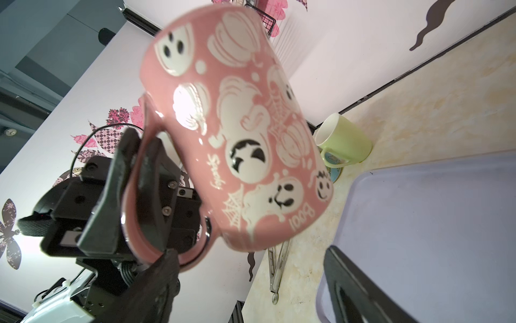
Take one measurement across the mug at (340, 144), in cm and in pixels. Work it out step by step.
True size ≈ 12.0 cm
Edges: (321, 125), (358, 162)
Size in the image = √((358 - 321)² + (162 - 125)²) = 52 px
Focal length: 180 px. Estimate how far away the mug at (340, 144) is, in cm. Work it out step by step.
Depth = focal length · true size / size in the image = 180 · 12.0 / 52 = 41.5 cm
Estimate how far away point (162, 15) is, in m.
0.708
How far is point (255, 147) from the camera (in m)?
0.083
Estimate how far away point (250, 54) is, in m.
0.084
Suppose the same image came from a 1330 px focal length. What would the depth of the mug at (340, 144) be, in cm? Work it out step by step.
Depth = focal length · true size / size in the image = 1330 · 12.0 / 52 = 306.9 cm
